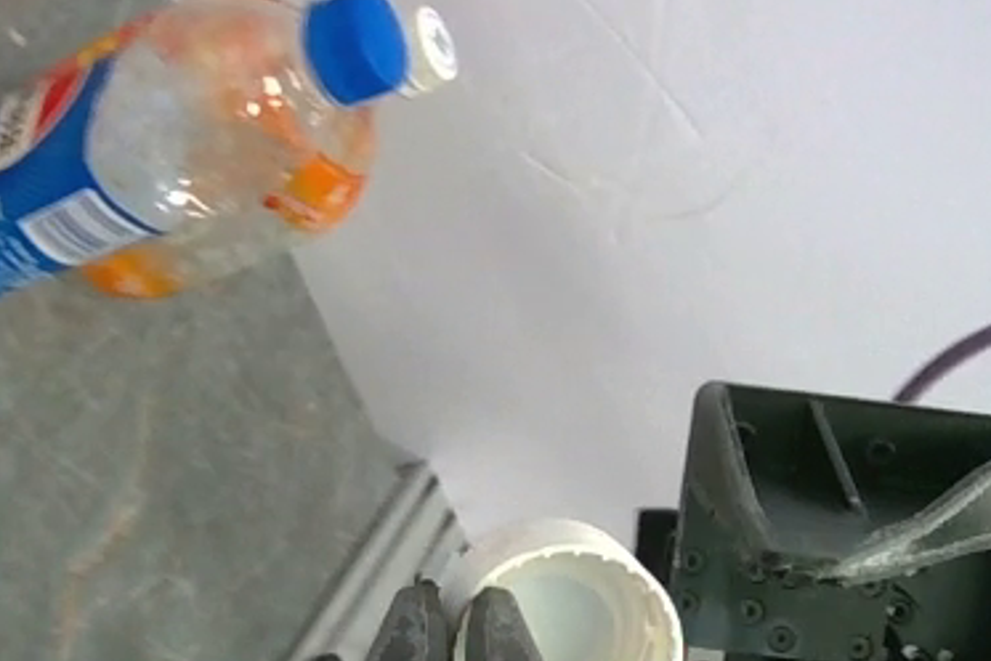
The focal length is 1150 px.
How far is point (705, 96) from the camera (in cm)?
65.2
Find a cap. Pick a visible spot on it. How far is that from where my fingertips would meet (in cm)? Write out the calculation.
Where the fingertips would meet: at (457, 609), depth ~ 14.9 cm
Cap: at (349, 30), depth ~ 31.8 cm
Ahead = object depth - fingertip depth = 31.8 - 14.9 = 16.9 cm
Right of the fingertips ~ -3.2 cm
Down from the fingertips ~ -14.0 cm
Straight-line distance = sqrt(ahead**2 + right**2 + down**2) = sqrt(16.9**2 + (-3.2)**2 + (-14.0)**2) = 22.2 cm
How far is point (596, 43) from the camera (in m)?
0.654
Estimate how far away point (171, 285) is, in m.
0.533
